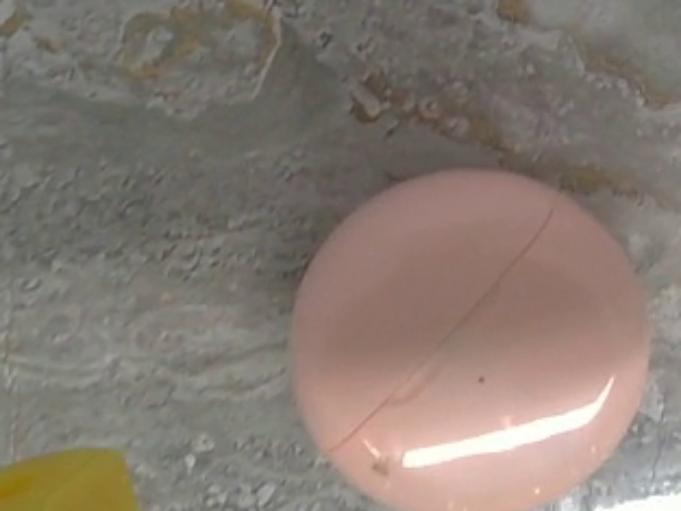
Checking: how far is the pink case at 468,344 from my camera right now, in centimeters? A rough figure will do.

The camera is 12 centimeters from the pink case at 468,344.

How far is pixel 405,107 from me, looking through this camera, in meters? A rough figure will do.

0.13 meters or so.

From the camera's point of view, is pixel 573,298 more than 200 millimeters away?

No.

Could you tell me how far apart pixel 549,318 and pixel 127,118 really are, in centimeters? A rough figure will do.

Straight line: 7 centimeters.

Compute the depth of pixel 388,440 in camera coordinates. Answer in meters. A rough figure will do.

Approximately 0.12 meters.

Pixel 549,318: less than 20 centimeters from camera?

Yes.

